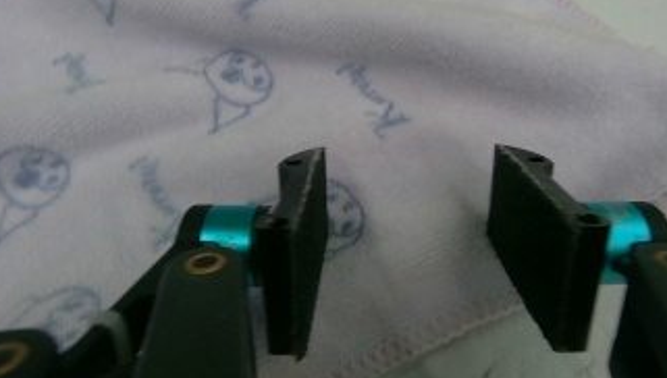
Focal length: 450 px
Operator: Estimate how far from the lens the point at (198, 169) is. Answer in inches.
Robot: 5.3 inches
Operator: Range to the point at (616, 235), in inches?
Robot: 2.9 inches
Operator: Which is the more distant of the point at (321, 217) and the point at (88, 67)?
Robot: the point at (88, 67)
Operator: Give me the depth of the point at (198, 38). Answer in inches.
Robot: 5.9 inches
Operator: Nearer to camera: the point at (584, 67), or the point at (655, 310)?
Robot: the point at (655, 310)
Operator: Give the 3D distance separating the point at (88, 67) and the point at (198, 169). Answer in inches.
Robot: 2.1 inches
